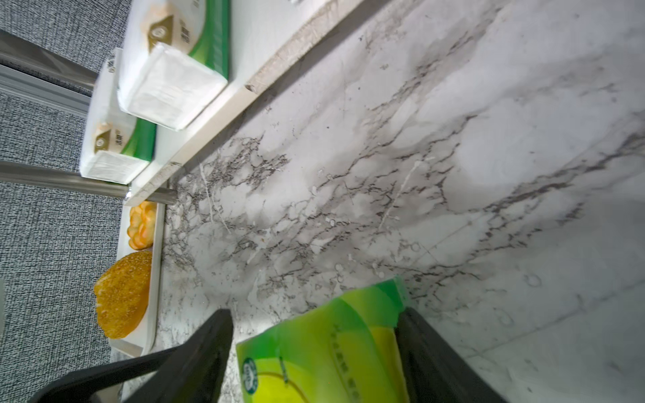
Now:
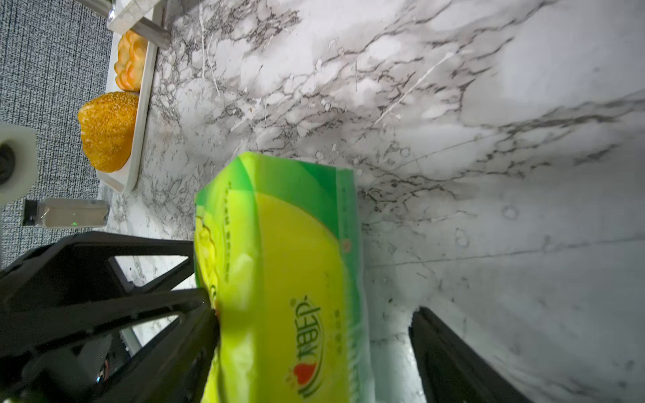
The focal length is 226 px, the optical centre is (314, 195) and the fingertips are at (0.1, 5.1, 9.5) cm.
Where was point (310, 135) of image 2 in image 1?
[325, 250]
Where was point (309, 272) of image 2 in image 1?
out of view
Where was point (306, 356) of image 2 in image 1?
out of view
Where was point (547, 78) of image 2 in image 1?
[500, 165]
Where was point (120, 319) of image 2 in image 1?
out of view
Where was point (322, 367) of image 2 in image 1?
out of view
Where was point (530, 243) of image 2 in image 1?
[567, 305]
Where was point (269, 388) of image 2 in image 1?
out of view
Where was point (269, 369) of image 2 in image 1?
out of view
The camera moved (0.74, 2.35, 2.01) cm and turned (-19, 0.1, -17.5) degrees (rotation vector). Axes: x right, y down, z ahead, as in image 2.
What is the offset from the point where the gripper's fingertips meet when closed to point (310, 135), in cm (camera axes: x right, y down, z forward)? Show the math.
Match in image 1: (325, 250)
Lens distortion: small, but non-square pixels can throw off triangulation
Depth ≈ 17.0 cm
Right of the camera ≈ -0.2 cm
Down from the camera ≈ -4.2 cm
From the fingertips = (right, down, depth) - fingertips = (-0.2, -4.2, 17.0) - (0.1, 5.1, 9.5) = (-0.3, -9.3, 7.5) cm
Would closing now pinch that exact spot? no
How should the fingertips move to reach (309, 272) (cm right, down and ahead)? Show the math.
Match in image 1: out of view, so can't triangulate
Depth ≈ 9.2 cm
Right of the camera ≈ -0.2 cm
Down from the camera ≈ 2.9 cm
From the fingertips = (right, down, depth) - fingertips = (-0.2, 2.9, 9.2) - (0.1, 5.1, 9.5) = (-0.3, -2.2, -0.3) cm
Would closing now pinch that exact spot? no
